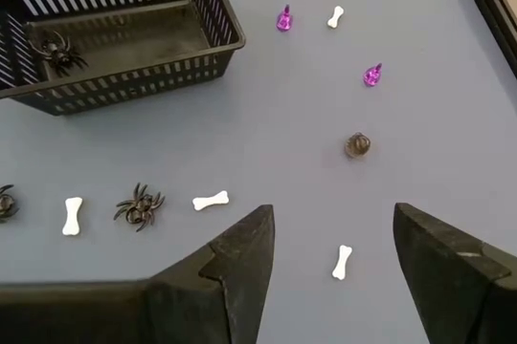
(1) If the dark spider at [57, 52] were slid right in the camera's view with the gripper held still, would the two get closer?
Solution: Yes
(2) With x increasing rightward, is the step dx from the image centre to the dark spider positive?
Solution: No
